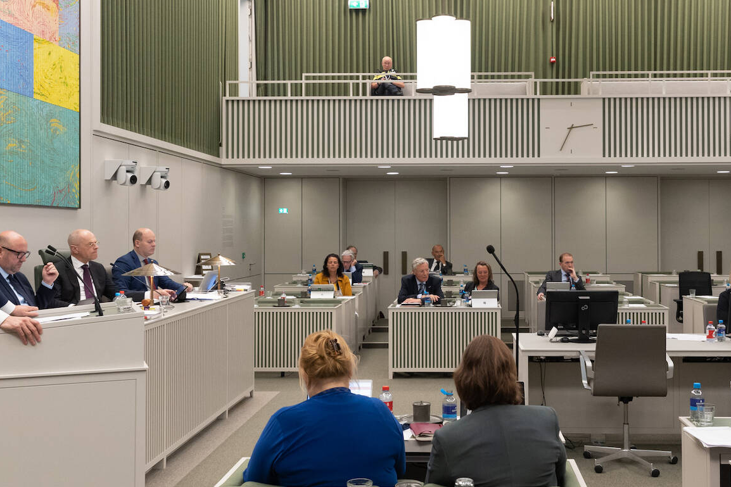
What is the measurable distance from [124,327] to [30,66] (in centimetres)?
410

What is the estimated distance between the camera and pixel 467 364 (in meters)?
2.89

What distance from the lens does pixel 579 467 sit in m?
5.73

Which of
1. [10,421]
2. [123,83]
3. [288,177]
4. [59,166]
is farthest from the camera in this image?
[288,177]

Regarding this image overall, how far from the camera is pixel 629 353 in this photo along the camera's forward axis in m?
5.60

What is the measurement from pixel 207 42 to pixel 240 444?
7.71m

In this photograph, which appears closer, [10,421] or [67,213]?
[10,421]

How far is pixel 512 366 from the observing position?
2893mm

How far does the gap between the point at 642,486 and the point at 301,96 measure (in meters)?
9.30

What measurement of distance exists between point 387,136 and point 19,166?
22.6 ft

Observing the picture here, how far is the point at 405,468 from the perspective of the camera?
3019 mm

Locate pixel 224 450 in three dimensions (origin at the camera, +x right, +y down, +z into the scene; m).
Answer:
(-1.10, 1.63, 6.35)

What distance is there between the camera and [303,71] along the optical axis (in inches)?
613

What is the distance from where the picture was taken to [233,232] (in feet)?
44.7

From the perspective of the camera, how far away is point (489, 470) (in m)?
2.74

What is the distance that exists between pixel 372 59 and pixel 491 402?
1319 cm

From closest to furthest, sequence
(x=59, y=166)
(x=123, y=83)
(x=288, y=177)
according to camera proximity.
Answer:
(x=59, y=166) → (x=123, y=83) → (x=288, y=177)

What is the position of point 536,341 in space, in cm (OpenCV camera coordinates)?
(140, 80, 633)

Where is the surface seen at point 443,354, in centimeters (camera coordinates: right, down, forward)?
(92, 131, 930)

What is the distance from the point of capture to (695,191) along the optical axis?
48.5 feet

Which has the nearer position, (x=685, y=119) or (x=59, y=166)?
(x=59, y=166)

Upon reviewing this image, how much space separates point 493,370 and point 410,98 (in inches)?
407

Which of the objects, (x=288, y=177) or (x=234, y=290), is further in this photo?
(x=288, y=177)
